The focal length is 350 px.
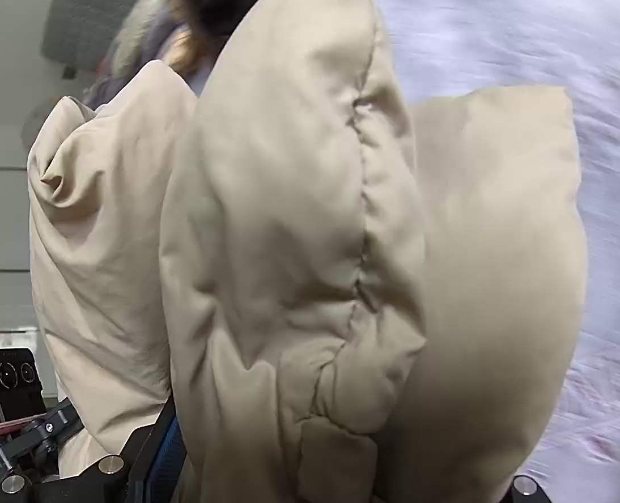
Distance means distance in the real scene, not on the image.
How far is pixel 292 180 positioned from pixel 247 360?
0.125ft

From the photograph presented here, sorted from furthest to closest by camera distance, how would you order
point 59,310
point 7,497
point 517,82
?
1. point 517,82
2. point 59,310
3. point 7,497

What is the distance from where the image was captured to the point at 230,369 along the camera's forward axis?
0.226 ft

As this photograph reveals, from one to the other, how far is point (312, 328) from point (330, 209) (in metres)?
0.02

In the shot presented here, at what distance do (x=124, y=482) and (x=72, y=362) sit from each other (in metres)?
0.06

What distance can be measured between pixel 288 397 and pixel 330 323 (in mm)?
17

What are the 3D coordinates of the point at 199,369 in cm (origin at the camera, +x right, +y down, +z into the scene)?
(-2.5, 2.7, 7.3)

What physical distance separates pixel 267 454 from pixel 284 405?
0.46 inches

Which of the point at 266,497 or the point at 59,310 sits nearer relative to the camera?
the point at 266,497

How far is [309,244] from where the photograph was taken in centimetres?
6.5

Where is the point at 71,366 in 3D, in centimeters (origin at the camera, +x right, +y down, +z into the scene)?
(-8.2, 3.7, 9.4)

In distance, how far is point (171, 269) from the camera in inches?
3.00

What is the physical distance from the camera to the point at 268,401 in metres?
0.07

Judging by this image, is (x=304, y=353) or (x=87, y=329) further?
(x=87, y=329)

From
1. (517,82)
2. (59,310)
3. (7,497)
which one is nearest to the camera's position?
(7,497)

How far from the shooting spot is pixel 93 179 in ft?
0.29

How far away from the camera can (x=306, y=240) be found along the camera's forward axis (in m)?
0.07

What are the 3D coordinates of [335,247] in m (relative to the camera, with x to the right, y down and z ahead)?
(0.005, -0.001, 0.064)

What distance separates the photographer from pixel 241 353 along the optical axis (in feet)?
0.23

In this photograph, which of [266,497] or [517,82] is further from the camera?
[517,82]

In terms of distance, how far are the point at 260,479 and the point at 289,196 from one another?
0.06 metres

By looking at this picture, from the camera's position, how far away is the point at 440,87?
0.20 meters

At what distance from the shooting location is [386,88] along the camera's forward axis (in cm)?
7.1
